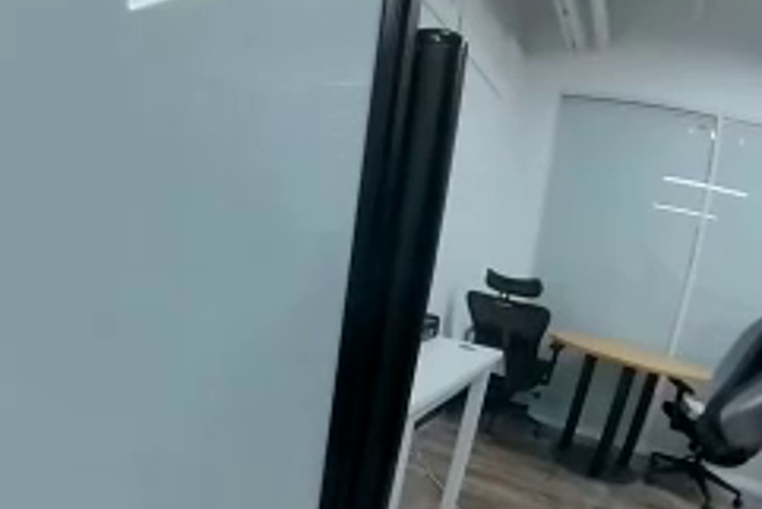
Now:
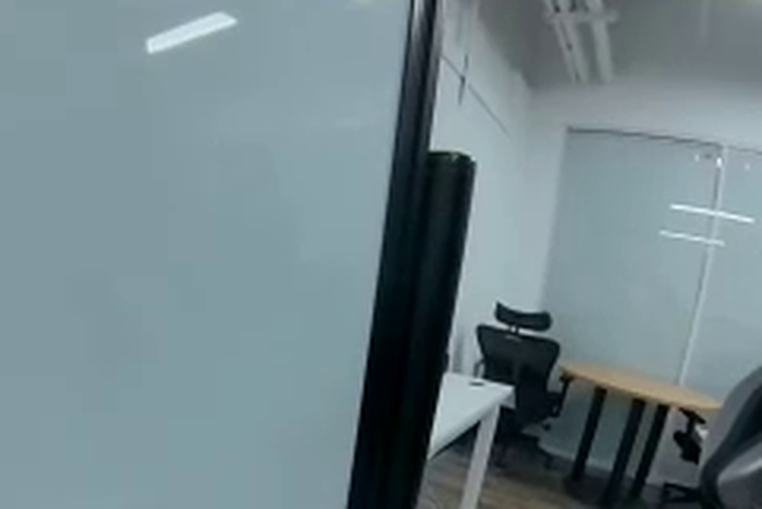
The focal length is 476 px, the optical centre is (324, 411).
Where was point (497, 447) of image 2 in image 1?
[486, 413]
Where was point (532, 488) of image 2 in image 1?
[521, 455]
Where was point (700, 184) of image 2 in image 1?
[694, 157]
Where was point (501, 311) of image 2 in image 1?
[491, 277]
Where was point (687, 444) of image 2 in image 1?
[675, 413]
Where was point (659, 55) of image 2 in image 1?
[656, 23]
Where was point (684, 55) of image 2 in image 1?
[681, 25]
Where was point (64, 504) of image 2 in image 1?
[0, 288]
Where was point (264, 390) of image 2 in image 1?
[239, 223]
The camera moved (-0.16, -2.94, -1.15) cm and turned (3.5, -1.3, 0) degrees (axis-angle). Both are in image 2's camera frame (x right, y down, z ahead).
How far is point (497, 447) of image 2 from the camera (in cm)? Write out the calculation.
Match in image 1: (486, 413)
Lens distortion: small
Without the rotation = (486, 413) rotated by (-3.5, 1.3, 0) degrees = (499, 442)
Parallax in y = 442 - 447 = -5 px, too small to triangulate
Depth ≈ 320.0 cm
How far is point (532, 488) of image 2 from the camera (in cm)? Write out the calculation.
Match in image 1: (521, 455)
Lens distortion: too large to triangulate
Depth ≈ 278.8 cm
